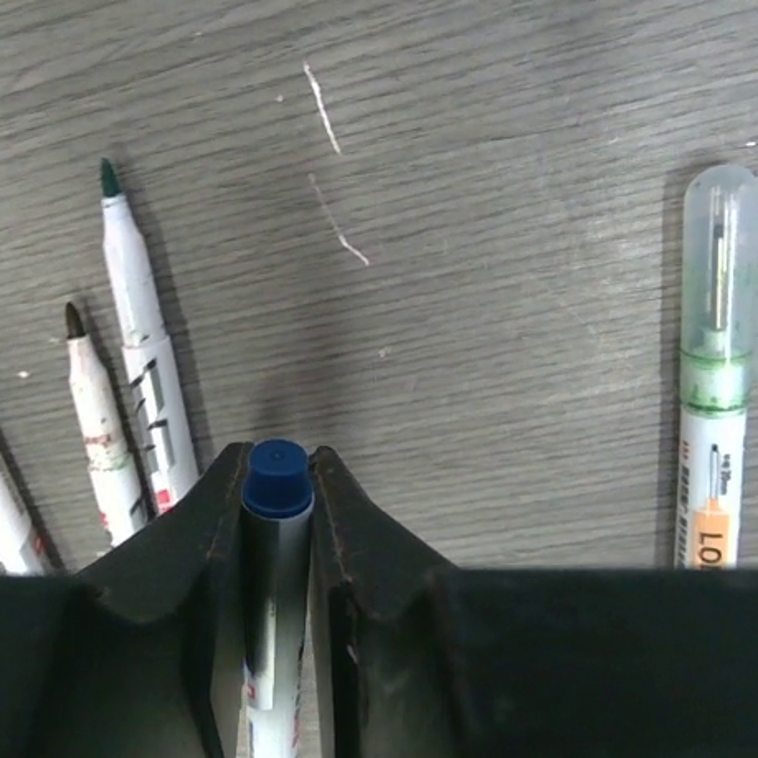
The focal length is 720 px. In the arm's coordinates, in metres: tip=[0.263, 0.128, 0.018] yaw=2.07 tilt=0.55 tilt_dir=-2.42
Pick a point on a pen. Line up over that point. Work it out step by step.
Pen: pixel (734, 197)
Spot straight below the gripper: (281, 447)
Error right in the picture ≈ 0.082 m
Error up in the picture ≈ 0.054 m
Picture right, in the arm's axes = (cos(yaw), sin(yaw)) = (cos(2.07), sin(2.07)) = (-0.479, 0.878)
Picture up, in the arm's axes = (-sin(yaw), cos(yaw)) = (-0.878, -0.479)
Move = error right × picture right + error up × picture up = 0.082 × (-0.479, 0.878) + 0.054 × (-0.878, -0.479) = (-0.087, 0.046) m
Target = tip + move = (0.263, 0.128) + (-0.087, 0.046) = (0.176, 0.174) m
Length of the move = √((-0.087)² + 0.046²) = 0.098 m
Already lined up (within 0.02 m)? 0.098 ≥ 0.02, so no
